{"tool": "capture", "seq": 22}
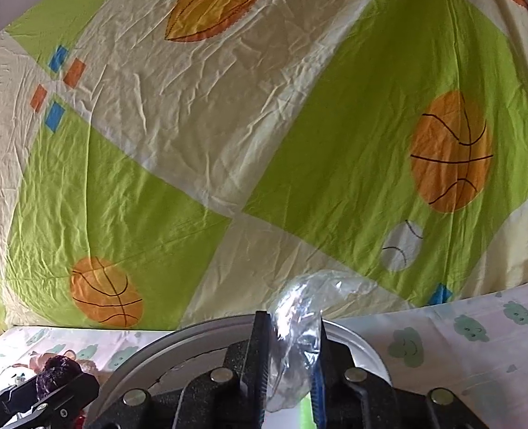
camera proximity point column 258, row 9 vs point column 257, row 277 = point column 258, row 9
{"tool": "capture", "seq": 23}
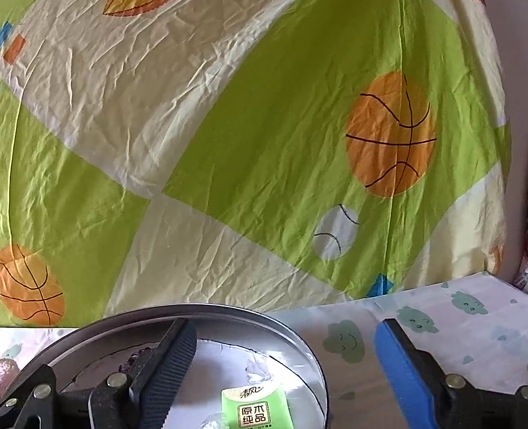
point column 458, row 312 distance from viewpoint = 29 cm
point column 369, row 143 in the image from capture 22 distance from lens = 34 cm
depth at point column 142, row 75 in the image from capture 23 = 28 cm
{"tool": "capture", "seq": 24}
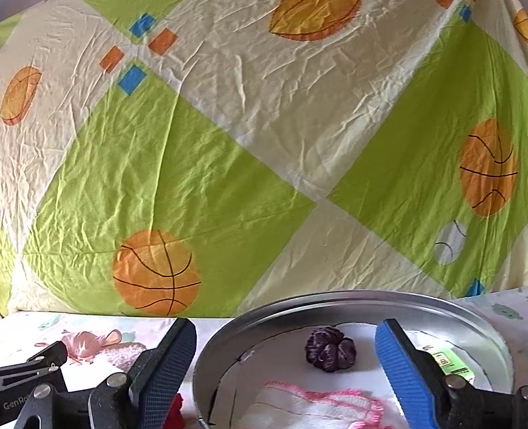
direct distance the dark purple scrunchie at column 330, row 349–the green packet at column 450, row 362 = 12 cm
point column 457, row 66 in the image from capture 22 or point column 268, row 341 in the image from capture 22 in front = point column 268, row 341 in the image from capture 22
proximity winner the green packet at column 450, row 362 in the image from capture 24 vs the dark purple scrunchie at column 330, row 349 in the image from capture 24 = the green packet
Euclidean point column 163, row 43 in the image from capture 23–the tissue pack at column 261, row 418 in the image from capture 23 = 37 cm
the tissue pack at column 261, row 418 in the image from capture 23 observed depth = 16 cm
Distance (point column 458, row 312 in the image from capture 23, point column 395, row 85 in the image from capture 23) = 31 cm
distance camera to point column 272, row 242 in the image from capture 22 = 38 cm
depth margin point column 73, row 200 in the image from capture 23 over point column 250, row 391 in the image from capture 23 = 11 cm
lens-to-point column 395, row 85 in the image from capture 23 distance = 31 cm
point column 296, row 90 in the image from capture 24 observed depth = 36 cm
